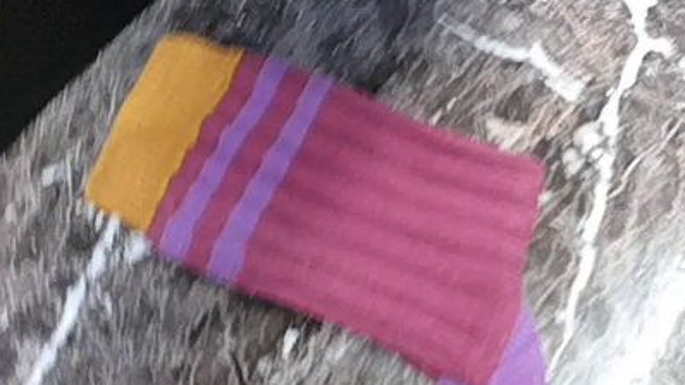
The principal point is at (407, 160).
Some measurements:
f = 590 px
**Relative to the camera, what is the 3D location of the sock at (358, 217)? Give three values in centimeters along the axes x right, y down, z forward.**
-1.6, 1.9, 19.6

